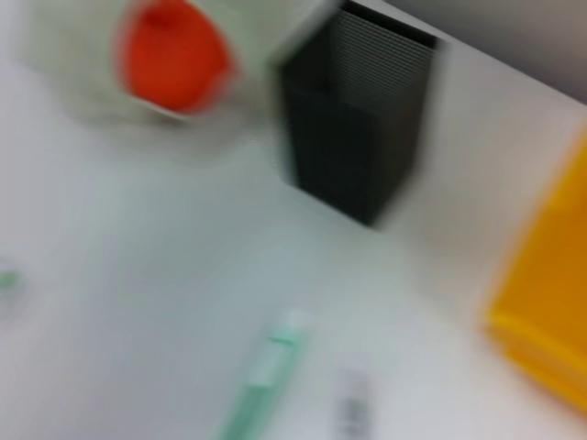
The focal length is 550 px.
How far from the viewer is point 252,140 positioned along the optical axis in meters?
0.43

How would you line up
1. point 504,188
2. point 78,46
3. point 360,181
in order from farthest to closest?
point 78,46, point 504,188, point 360,181

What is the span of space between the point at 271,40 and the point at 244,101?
63 mm

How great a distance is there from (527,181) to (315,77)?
6.69 inches

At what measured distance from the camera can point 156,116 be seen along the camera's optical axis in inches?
17.42

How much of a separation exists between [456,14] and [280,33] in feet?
0.48

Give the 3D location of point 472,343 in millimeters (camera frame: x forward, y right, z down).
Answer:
(335, 104, 73)

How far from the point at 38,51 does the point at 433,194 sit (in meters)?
0.36

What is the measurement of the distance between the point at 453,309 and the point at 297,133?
14.6 centimetres

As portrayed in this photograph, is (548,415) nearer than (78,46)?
Yes

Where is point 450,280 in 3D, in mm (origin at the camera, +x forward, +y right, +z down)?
(359, 97, 38)

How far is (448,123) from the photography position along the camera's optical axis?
0.43 metres

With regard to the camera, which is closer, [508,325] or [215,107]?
[508,325]

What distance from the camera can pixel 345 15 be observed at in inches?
13.19

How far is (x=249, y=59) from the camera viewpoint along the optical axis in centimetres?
46.5

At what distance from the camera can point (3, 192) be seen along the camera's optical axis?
41.3 centimetres

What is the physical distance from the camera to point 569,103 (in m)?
0.43

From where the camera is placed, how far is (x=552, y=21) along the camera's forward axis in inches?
16.41

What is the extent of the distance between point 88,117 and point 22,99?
63mm

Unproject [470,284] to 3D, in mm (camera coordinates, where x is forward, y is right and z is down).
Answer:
(356, 109, 40)

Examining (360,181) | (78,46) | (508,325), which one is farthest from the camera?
(78,46)

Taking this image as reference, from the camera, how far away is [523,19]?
432mm

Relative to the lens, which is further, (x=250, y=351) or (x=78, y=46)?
(x=78, y=46)
